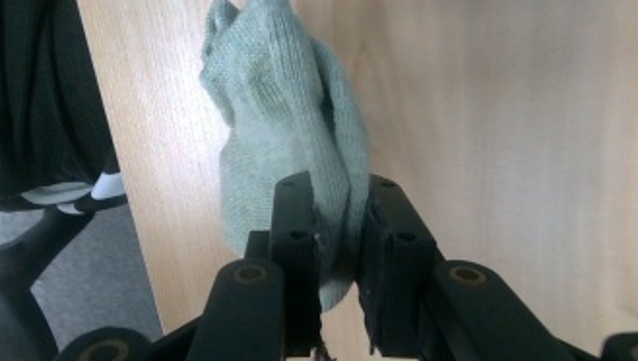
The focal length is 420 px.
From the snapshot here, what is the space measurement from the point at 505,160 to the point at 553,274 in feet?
0.22

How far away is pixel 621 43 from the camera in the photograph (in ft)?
0.62

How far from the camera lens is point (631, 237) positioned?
0.21 meters

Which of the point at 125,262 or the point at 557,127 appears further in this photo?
the point at 125,262

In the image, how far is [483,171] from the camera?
0.21m

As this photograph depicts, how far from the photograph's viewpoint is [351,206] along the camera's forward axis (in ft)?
0.31

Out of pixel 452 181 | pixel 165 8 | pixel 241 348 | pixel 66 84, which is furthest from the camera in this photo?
pixel 66 84

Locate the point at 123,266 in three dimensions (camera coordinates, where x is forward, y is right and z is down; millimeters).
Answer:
(899, -433, 191)

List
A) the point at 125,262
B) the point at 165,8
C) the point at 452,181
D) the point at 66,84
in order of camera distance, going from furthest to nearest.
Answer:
1. the point at 125,262
2. the point at 66,84
3. the point at 452,181
4. the point at 165,8

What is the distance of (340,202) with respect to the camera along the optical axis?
93 millimetres

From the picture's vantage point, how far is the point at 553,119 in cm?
19.9

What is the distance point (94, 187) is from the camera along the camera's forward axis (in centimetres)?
28.6

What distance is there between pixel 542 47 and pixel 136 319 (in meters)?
0.98

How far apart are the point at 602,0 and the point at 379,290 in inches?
7.00

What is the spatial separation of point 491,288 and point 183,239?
18.0 cm

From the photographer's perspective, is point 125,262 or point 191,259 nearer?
point 191,259

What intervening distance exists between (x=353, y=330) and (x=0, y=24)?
0.836 feet

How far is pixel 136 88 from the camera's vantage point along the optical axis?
19.8cm

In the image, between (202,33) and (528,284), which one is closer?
(202,33)

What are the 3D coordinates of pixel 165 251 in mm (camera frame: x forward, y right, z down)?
(221, -82, 38)

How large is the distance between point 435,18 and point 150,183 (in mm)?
156

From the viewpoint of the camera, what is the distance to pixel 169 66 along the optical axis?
195mm

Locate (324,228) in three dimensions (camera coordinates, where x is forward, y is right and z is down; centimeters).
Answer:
(9.1, 0.1, 1.0)
